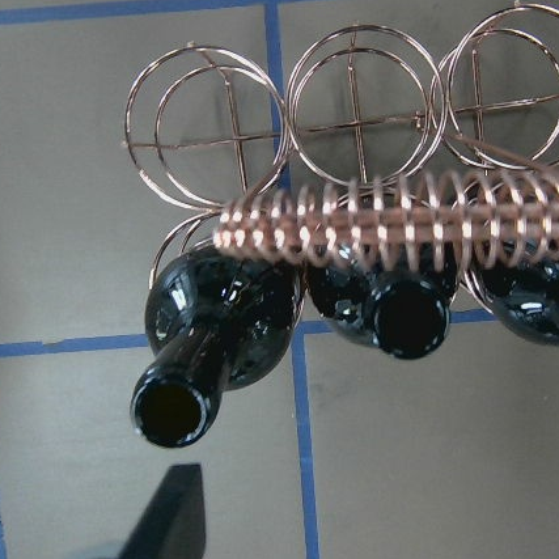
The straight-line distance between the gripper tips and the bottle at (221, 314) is 11.0 cm.
